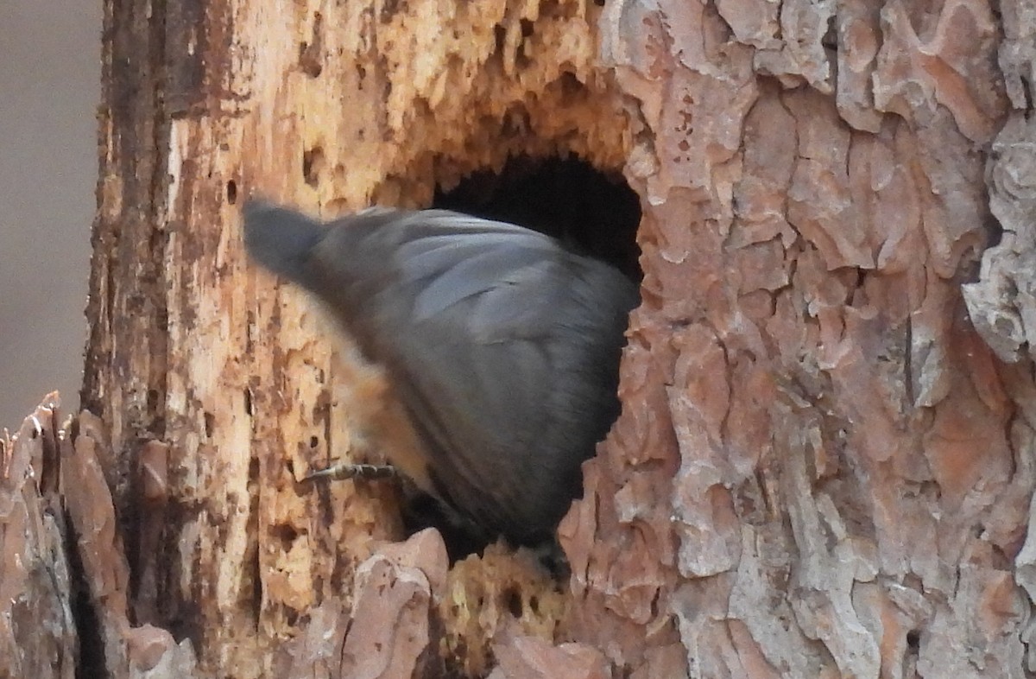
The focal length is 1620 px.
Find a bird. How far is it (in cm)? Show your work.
Location: (470, 348)
Opposite edges: (252, 199), (581, 460)
Size in the image = √((581 - 252)² + (460 - 199)²) = 420 px
True size ≈ 7.3 cm
Depth = focal length × true size / size in the image = 1620 × 7.3 / 420 = 28.2 cm
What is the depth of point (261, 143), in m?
0.314
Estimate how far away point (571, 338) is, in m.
0.290
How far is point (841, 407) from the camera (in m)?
0.264
